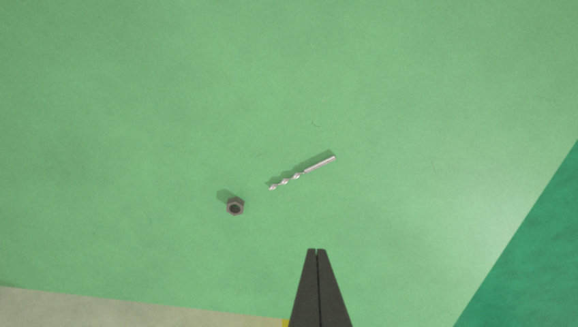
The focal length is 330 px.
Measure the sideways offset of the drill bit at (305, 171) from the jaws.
3mm to the left
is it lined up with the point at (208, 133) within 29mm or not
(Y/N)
N
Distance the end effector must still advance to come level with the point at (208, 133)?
108mm
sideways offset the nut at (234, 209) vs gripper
58mm to the left
